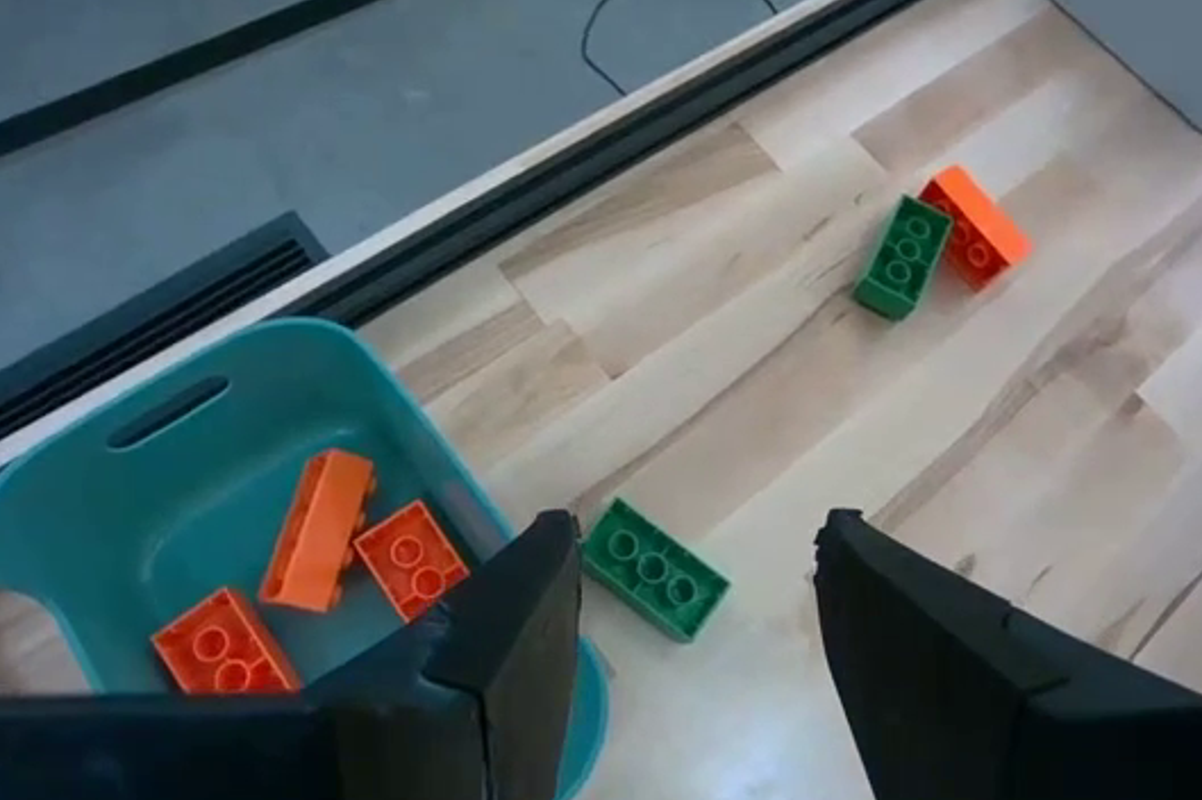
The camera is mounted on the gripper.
Set the gripper width for the small green block near (639, 562): how wide is it?
I'd say 1.3 in.

I'm curious how long the small green block near (639, 562) is.
2.5 in end to end.

In the actual world, the orange block near (407, 553) is how far from the small green block near (639, 562)?
Close to 3.8 in.

Estimate the distance that separates the teal bin near (130, 519) and the orange brick near (987, 246).
Estimated: 16.9 in.

What's the distance from my viewpoint to the orange block near (407, 553)?
It's about 12.1 in away.

